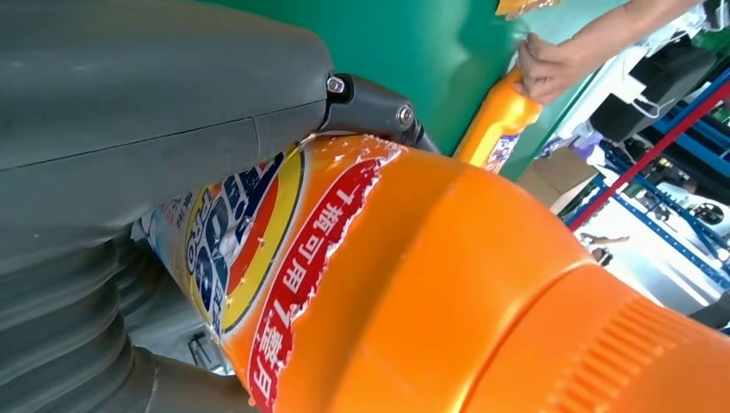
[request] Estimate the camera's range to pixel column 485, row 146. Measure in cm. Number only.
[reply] 53.9
